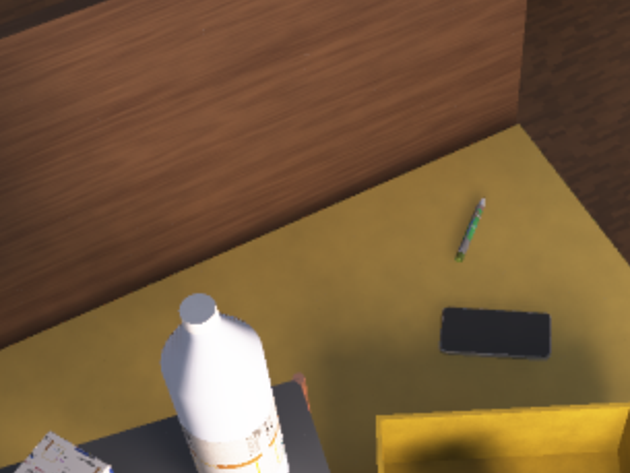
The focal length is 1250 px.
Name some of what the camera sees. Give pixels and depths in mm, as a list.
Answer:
- bottle (226, 405): 1078 mm

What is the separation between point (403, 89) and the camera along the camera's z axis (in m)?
1.679

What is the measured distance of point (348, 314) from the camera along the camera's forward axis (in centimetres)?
165.0

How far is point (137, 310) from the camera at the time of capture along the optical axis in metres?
1.679

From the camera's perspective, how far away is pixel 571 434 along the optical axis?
1464 mm

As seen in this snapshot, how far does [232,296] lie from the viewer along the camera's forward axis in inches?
66.18

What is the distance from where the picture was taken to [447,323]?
5.320 feet
